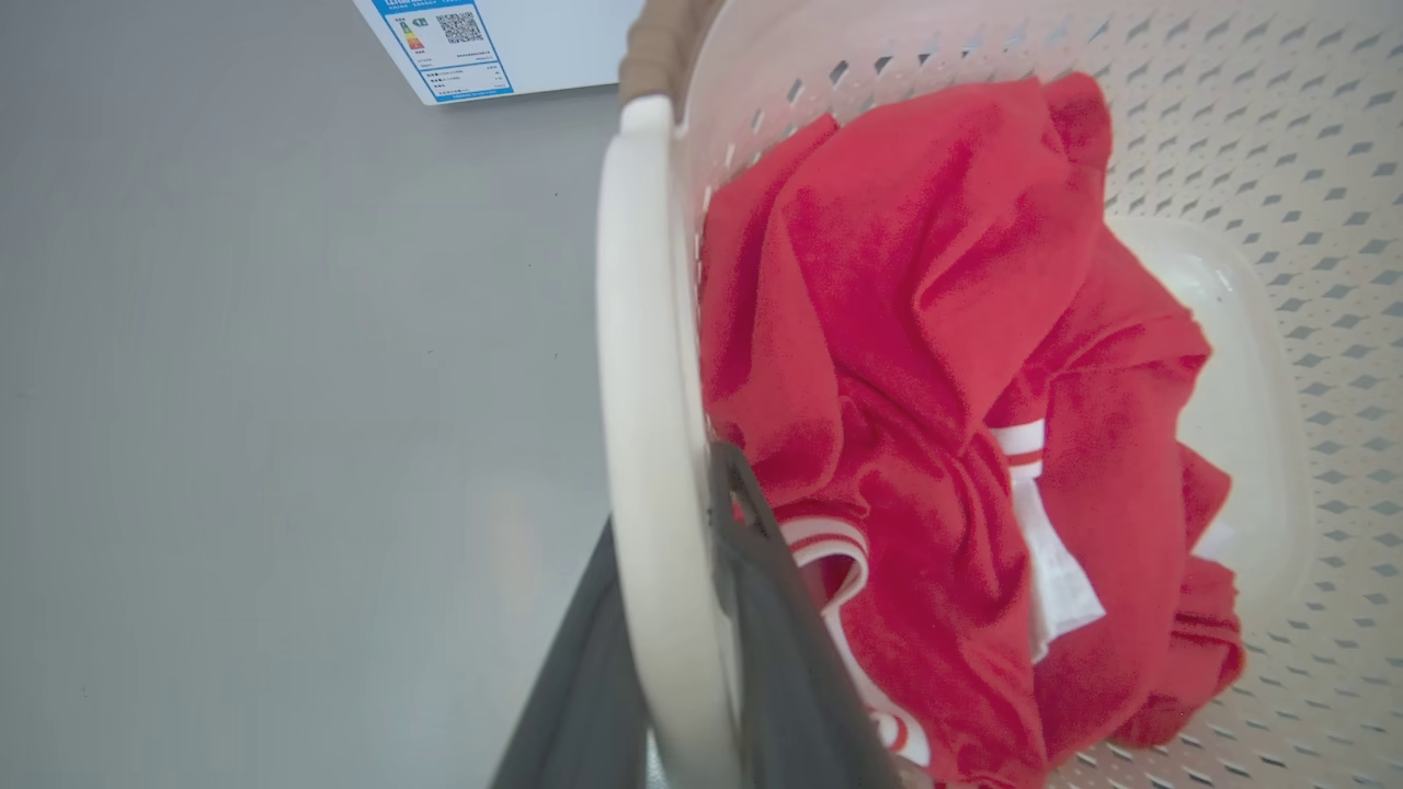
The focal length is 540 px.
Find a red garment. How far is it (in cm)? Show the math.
Location: (933, 305)
Endpoints: (849, 125), (1108, 734)
Apparent size = √((1108 - 849)² + (734 - 125)²) = 662 px
Actual size ≈ 16.3 cm
Depth = focal length × actual size / apparent size = 540 × 16.3 / 662 = 13.3 cm
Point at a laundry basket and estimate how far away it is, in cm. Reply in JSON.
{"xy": [1254, 184], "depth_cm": 18.4}
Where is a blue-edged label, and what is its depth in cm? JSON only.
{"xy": [451, 34], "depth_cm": 20.5}
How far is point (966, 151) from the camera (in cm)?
12.3
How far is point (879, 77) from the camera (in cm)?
13.6
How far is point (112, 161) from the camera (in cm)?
24.6
